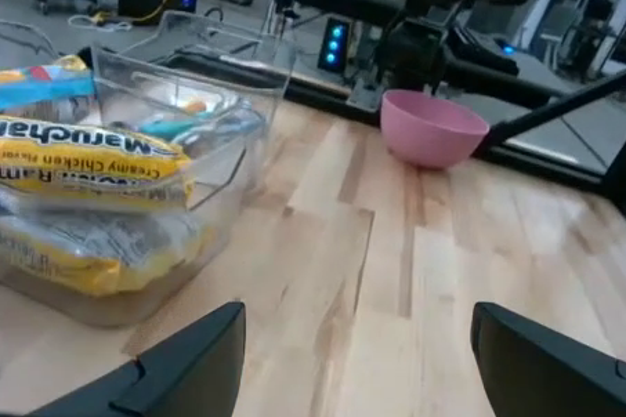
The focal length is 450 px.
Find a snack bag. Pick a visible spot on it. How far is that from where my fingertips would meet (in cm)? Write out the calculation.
Where the fingertips would meet: pixel (363, 320), depth ~ 11.0 cm
Snack bag: pixel (79, 162), depth ~ 23.5 cm
Forward = object depth - fingertip depth = 23.5 - 11.0 = 12.5 cm
Right of the fingertips ~ -13.8 cm
Down from the fingertips ~ -6.1 cm
Distance = sqrt(forward**2 + right**2 + down**2) = sqrt(12.5**2 + (-13.8)**2 + (-6.1)**2) = 19.6 cm
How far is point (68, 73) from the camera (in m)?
0.318
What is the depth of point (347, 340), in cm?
30.9
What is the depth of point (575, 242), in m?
0.536
